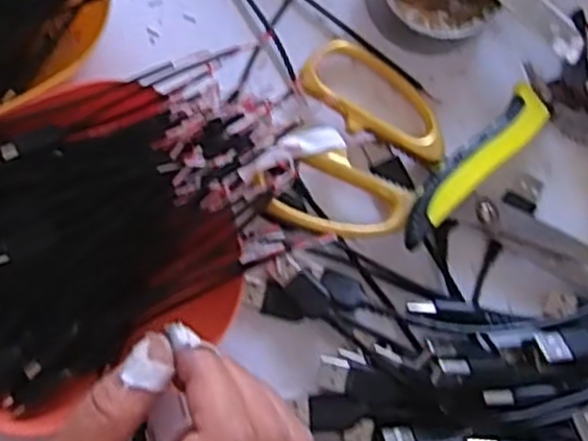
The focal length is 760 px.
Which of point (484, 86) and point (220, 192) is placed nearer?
point (220, 192)

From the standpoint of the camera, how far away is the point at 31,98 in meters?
0.331

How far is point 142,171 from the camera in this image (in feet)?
1.042

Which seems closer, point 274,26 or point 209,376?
point 209,376

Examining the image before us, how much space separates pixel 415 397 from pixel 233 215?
111 mm

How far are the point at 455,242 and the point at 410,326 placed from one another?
0.048 metres

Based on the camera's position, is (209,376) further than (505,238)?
No

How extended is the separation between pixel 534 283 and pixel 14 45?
0.268 m

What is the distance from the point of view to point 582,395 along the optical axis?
13.84 inches

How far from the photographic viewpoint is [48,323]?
32.1 cm

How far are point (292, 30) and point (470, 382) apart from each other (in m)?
0.183

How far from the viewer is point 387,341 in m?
0.367

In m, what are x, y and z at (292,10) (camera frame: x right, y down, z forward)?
(-0.001, -0.109, 0.386)

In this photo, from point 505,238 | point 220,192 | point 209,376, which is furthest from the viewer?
point 505,238

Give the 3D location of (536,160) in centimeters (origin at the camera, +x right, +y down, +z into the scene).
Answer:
(11.7, -3.1, 39.1)

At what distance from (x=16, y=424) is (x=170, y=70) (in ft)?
0.543

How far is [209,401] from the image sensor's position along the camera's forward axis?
259 mm

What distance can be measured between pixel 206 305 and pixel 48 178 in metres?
0.088

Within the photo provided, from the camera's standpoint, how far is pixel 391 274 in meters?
0.371

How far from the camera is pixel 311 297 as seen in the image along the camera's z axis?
355mm

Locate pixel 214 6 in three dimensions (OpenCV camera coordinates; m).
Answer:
(-0.041, -0.111, 0.382)

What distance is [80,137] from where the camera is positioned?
33.2 centimetres

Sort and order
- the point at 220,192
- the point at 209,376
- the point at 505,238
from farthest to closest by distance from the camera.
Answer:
the point at 505,238
the point at 220,192
the point at 209,376
